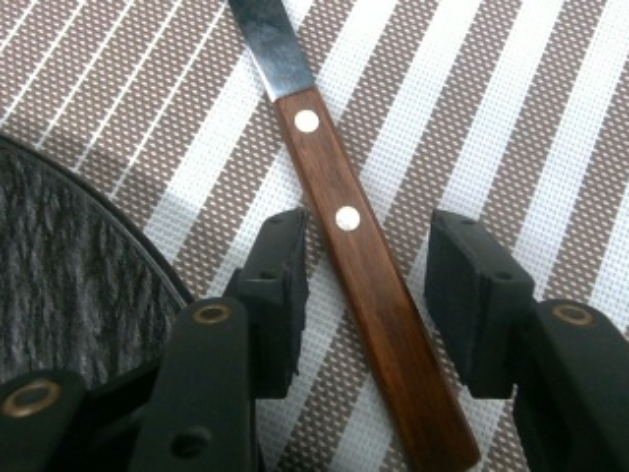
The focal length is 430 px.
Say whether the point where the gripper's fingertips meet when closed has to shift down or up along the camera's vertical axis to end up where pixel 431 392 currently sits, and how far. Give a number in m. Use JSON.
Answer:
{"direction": "down", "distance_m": 0.023}

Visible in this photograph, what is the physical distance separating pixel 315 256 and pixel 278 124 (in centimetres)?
4.1

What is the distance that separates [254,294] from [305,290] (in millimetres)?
21

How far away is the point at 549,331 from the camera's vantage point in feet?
0.210

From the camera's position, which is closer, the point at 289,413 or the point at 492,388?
the point at 492,388

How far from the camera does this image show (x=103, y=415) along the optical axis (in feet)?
0.213

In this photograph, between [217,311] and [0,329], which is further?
[0,329]

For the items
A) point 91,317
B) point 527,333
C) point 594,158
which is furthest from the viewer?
point 594,158

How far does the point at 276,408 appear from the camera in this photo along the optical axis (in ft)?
0.341

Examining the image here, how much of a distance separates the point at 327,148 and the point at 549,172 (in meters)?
0.064

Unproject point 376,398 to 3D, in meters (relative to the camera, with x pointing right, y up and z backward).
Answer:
(0.015, -0.040, -0.104)

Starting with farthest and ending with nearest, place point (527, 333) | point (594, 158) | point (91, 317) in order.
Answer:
point (594, 158) → point (91, 317) → point (527, 333)

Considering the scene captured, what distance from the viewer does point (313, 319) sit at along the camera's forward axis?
0.108 metres

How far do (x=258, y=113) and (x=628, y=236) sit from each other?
105 millimetres

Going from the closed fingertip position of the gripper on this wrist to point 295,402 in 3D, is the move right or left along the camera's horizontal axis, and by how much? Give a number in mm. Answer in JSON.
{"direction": "left", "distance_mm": 18}

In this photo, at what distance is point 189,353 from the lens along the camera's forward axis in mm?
62

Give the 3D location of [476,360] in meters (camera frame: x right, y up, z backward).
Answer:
(0.029, -0.023, -0.076)

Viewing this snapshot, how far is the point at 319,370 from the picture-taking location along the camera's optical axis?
10.5 cm

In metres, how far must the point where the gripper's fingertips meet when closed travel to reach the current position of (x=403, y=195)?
0.022

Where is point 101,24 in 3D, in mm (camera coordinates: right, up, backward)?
(-60, 60, -122)

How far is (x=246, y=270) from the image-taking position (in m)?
0.076

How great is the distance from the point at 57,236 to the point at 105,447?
0.050 metres

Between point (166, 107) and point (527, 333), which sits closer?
point (527, 333)

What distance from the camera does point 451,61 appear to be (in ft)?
0.391

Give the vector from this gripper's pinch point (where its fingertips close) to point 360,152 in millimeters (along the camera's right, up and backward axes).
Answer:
(-1, 31, -4)

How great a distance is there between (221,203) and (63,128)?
48mm

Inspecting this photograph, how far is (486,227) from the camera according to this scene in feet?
0.367
